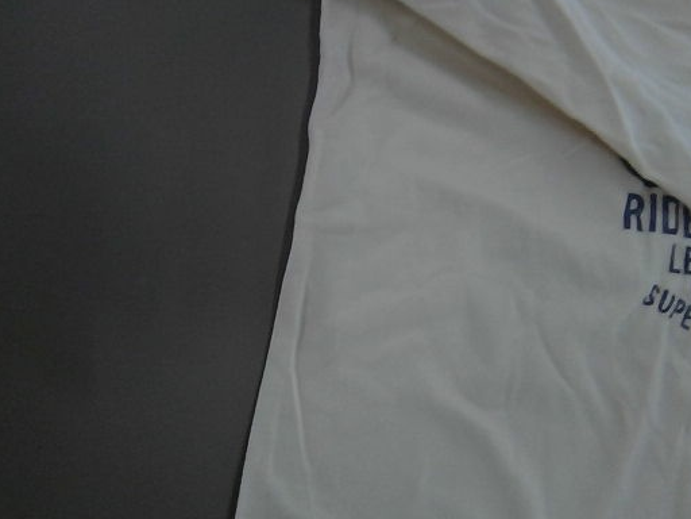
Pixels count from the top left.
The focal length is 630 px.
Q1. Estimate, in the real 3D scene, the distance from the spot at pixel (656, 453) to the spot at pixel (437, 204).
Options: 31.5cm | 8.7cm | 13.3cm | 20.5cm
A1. 13.3cm

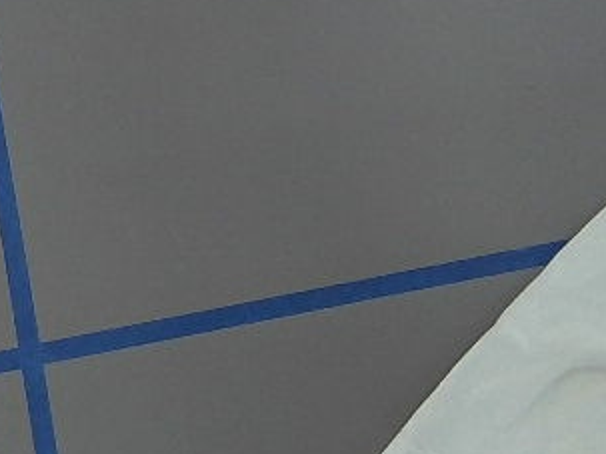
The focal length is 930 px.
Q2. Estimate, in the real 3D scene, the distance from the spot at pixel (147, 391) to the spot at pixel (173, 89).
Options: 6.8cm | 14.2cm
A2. 14.2cm

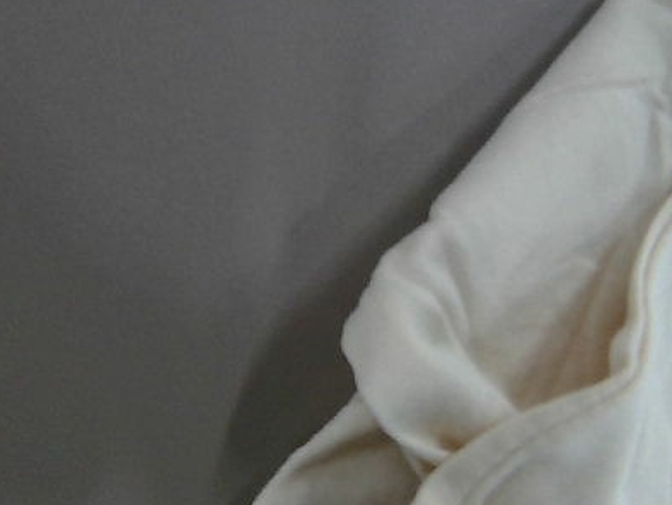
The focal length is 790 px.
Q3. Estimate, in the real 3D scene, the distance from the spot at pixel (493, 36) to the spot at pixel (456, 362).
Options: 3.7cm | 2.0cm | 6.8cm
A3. 6.8cm

